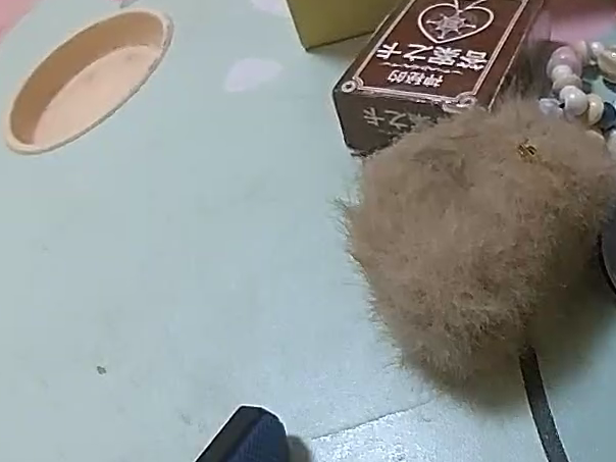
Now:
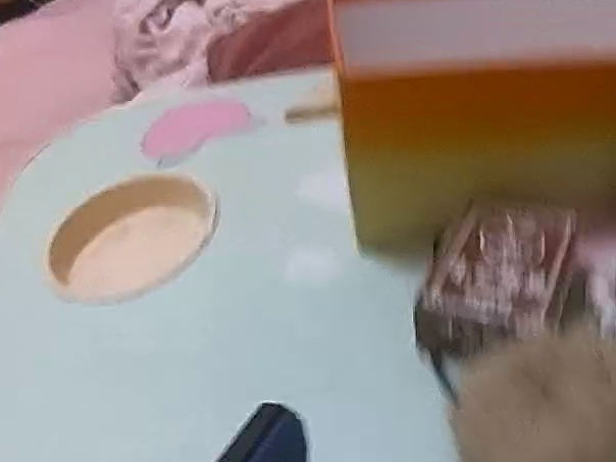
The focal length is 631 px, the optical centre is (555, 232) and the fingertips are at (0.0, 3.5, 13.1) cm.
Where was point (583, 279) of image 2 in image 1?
[540, 59]
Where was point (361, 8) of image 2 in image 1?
out of view
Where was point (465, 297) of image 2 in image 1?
[389, 75]
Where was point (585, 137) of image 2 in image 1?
out of view
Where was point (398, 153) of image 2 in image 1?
out of view
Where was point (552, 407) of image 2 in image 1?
[463, 196]
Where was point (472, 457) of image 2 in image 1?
[364, 260]
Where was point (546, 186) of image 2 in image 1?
out of view
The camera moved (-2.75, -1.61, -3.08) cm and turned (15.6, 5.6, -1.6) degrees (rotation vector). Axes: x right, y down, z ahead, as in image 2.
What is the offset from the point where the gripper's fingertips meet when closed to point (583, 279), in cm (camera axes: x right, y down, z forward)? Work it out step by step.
In image 1: (540, 59)
Lens distortion: small
Without the rotation = (540, 59) rotated by (-15.6, -5.6, 1.6) degrees = (482, 233)
Shift in x = 482 − 583 = -101 px
Pixels from centre = 482 − 555 = -73 px
Depth = (focal length × move right − pixels from centre × move ahead) / shift = (631 × (-2.75) − (-73) × (-3.08)) / (-101) = (-1735.25 − 224.84) / (-101) = -1960.09 / (-101) = 19.4 cm
Right of the camera = (x − centre x) × depth / focal length = (583 − 555) × 19.4 / 631 = 0.9 cm
Down from the camera = (y − centre y) × depth / focal length = (279 − 232) × 19.4 / 631 = 1.4 cm
From the fingertips = (right, down, depth) − fingertips = (0.9, 1.4, 19.4) − (0.0, 3.5, 13.1) = (0.9, -2.1, 6.3) cm
Between the fingers? no
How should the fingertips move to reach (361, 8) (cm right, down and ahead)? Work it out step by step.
In image 1: out of view, so can't triangulate
Depth by eye ≈ 27.0 cm
Right of the camera ≈ -9.0 cm
Down from the camera ≈ -10.4 cm
From the fingertips = (right, down, depth) − fingertips = (-9.0, -10.4, 27.0) − (0.0, 3.5, 13.1) = (-9.0, -13.9, 13.9) cm
Between the fingers? no
